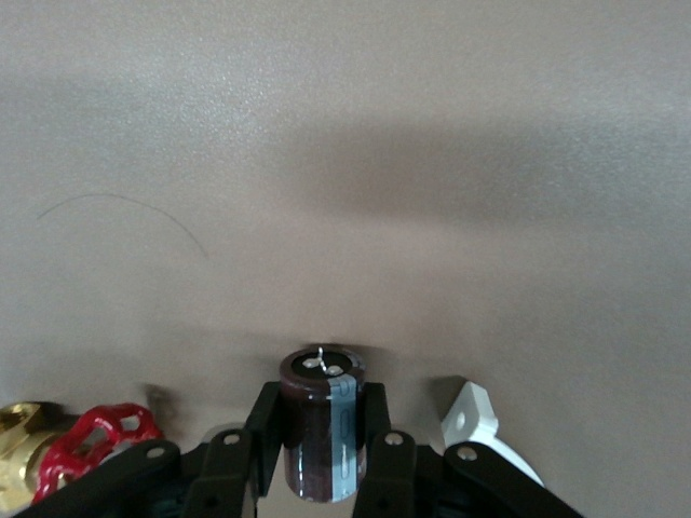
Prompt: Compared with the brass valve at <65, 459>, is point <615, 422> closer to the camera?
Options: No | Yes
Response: No

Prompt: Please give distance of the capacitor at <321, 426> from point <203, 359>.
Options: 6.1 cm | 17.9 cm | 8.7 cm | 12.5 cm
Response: 6.1 cm

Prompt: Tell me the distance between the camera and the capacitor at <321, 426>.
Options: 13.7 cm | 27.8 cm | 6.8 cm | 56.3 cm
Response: 13.7 cm

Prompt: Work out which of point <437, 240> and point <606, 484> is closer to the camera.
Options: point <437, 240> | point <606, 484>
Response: point <437, 240>

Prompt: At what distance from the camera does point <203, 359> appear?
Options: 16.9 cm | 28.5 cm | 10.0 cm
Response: 16.9 cm

